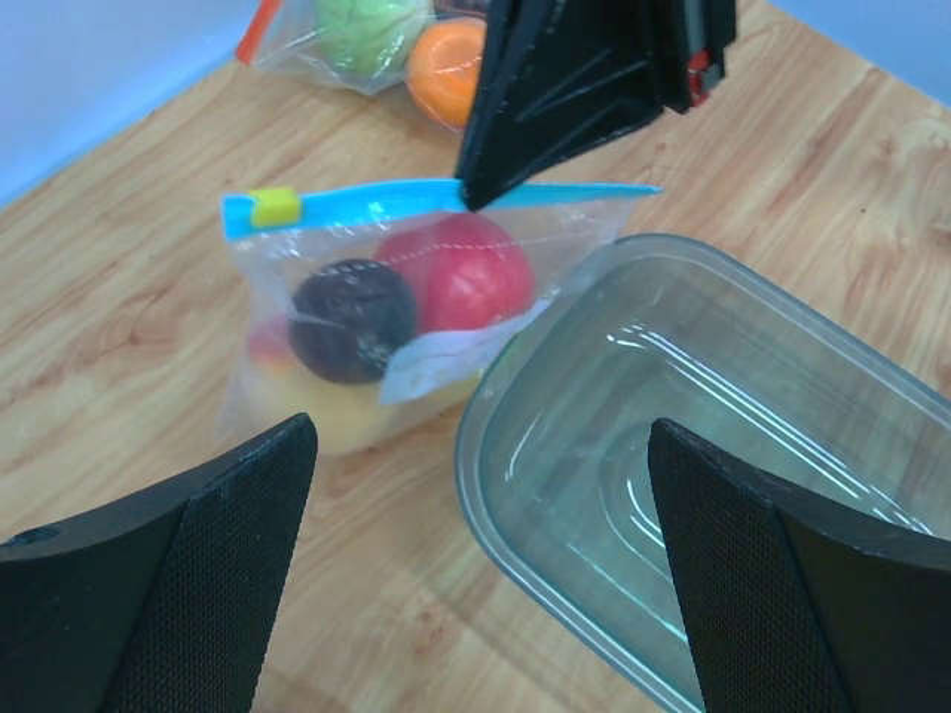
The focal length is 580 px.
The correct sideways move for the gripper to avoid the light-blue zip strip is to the right.
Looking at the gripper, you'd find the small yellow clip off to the left in this shot.
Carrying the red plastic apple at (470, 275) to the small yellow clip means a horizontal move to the left in the frame.
